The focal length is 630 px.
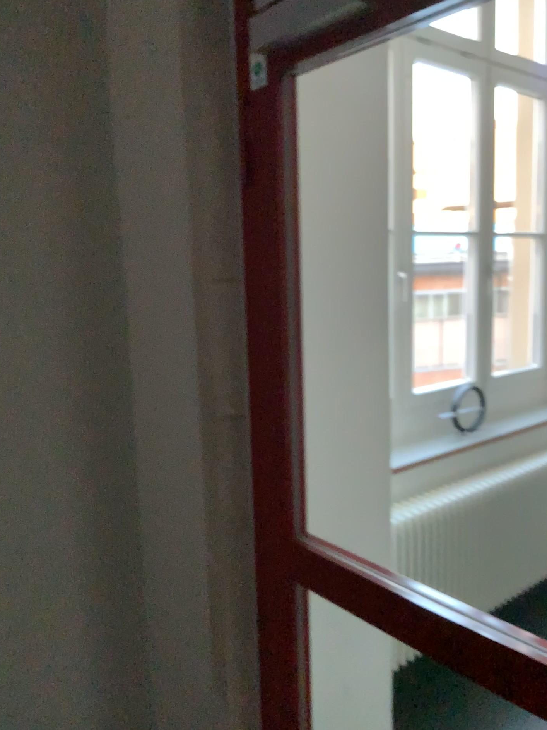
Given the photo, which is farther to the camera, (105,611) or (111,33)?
(105,611)

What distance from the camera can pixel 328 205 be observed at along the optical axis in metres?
1.70

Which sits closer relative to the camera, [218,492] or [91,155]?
[218,492]

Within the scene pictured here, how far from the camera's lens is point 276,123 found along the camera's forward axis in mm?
1240

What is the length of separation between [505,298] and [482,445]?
3.99ft

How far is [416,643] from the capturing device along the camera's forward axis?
1093 millimetres

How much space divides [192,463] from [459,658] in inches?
29.7

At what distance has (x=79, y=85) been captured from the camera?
1.60 m

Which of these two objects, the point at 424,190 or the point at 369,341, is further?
the point at 424,190

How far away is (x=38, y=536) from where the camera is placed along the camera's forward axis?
1634mm

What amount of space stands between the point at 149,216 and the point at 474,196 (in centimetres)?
201

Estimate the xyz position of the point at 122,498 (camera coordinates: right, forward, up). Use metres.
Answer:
(-0.43, 1.78, -0.38)

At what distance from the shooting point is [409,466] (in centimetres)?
264

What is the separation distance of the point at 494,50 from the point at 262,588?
9.17 feet

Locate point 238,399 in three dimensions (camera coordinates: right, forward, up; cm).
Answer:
(-8, 141, -8)

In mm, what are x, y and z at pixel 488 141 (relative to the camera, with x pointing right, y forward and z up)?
(1041, 3025, 1084)

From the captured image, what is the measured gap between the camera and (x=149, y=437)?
1.74m

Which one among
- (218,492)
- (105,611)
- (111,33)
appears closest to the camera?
(218,492)

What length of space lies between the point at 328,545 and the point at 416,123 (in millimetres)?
3354

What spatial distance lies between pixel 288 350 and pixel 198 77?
0.59m

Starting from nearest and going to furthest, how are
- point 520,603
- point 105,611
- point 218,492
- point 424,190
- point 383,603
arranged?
point 383,603, point 218,492, point 105,611, point 520,603, point 424,190

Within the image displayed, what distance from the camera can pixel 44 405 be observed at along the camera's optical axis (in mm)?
1610

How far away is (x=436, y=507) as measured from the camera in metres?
2.50
